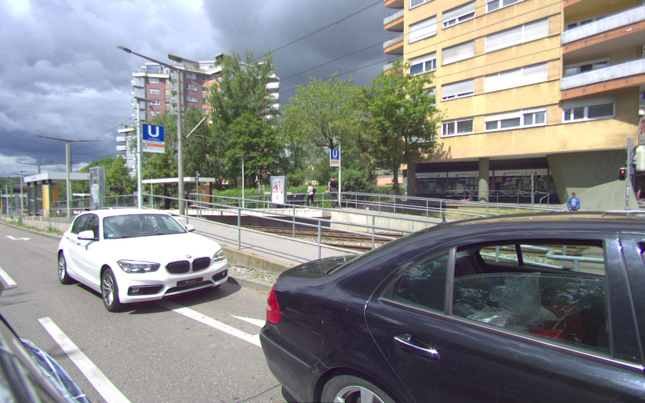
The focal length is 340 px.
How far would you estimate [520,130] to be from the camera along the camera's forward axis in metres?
22.7

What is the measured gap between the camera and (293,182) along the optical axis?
52.6 m

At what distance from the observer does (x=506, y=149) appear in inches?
919

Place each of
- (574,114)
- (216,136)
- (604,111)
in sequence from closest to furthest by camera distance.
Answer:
1. (574,114)
2. (604,111)
3. (216,136)

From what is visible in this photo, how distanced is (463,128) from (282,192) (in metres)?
14.8

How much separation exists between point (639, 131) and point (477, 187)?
11.2 m

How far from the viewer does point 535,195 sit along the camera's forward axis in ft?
72.8

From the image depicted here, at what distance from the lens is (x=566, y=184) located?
22014 mm

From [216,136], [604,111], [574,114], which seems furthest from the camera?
[216,136]

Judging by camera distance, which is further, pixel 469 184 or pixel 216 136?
pixel 216 136

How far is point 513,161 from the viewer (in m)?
26.6

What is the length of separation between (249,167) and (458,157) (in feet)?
104

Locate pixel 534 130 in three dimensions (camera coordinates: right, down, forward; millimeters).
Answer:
(14340, -4465, 22124)

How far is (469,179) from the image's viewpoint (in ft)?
94.0

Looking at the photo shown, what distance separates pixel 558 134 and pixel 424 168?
11512 millimetres

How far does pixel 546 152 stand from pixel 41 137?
165 ft

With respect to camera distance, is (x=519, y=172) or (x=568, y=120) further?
(x=519, y=172)

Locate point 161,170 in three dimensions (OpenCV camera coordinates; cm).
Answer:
(-2600, -488, 5577)

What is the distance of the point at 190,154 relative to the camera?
55.0 meters

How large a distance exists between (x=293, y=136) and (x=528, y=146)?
73.1ft

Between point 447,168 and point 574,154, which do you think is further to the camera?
point 447,168

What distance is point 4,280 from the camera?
6903 mm

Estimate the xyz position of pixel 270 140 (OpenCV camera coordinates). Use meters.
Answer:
(-7.34, -9.10, 52.37)
